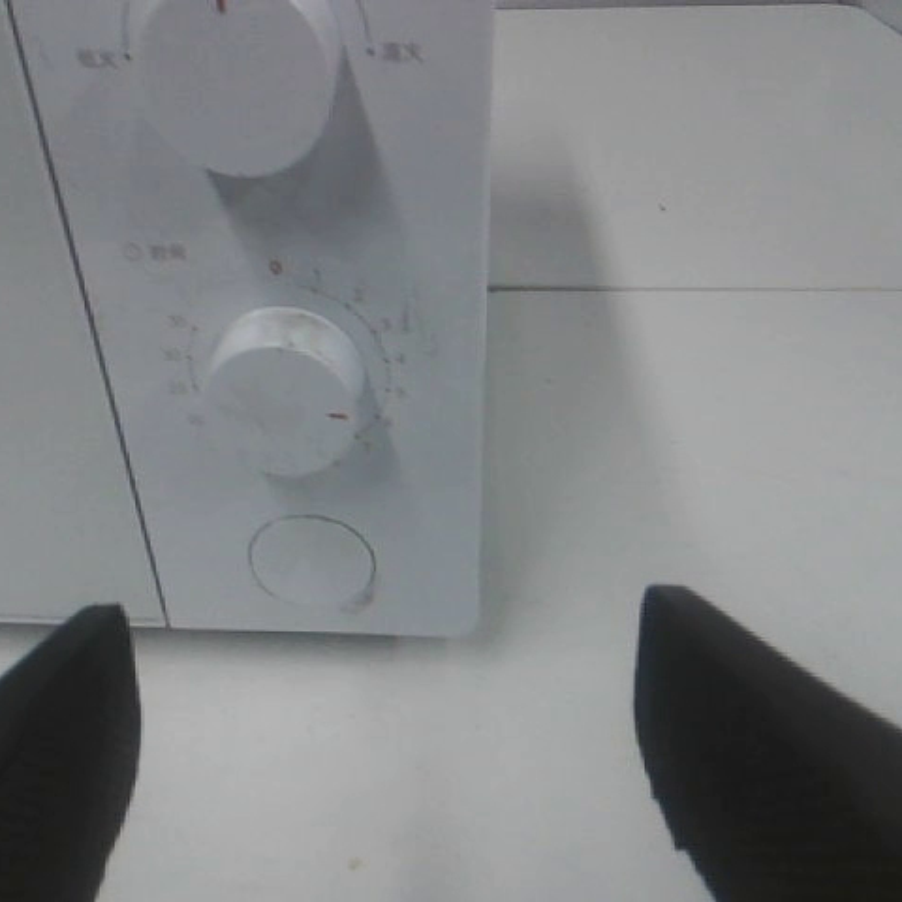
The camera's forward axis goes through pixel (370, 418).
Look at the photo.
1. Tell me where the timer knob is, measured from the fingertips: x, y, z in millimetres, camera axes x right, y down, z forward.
(-18, -38, 90)
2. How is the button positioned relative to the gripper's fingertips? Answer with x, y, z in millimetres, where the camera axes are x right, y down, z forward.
(-16, 8, 140)
